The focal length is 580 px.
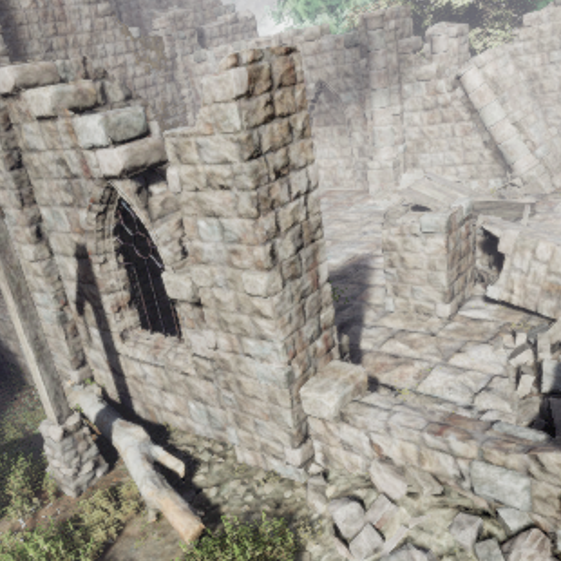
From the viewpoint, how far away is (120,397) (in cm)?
1112

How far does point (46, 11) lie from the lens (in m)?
20.6

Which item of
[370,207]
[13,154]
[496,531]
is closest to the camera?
[496,531]

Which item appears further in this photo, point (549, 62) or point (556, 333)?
point (549, 62)

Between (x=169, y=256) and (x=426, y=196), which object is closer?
(x=169, y=256)

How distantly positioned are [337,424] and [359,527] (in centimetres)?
139

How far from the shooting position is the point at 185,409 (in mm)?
9904

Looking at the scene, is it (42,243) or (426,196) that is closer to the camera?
(42,243)

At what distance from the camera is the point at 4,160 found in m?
9.67

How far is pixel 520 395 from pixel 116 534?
248 inches

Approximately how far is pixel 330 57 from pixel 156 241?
15.3m

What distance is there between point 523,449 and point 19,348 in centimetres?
1115

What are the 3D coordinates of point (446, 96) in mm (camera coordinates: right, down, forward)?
(5311, -5944, 19794)

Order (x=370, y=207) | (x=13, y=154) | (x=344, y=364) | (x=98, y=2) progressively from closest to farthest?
(x=344, y=364) < (x=13, y=154) < (x=370, y=207) < (x=98, y=2)

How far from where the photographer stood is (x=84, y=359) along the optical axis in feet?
37.0

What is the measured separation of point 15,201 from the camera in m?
9.98

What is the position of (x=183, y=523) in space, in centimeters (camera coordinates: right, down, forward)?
(-125, 312, 719)

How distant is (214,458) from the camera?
30.2 feet

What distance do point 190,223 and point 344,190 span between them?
53.6 feet

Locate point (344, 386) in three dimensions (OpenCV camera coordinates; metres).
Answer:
(0.83, 1.44, 7.81)

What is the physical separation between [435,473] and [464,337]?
4351mm

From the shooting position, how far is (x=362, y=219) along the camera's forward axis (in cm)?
1914

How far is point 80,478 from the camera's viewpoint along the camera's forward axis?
900cm
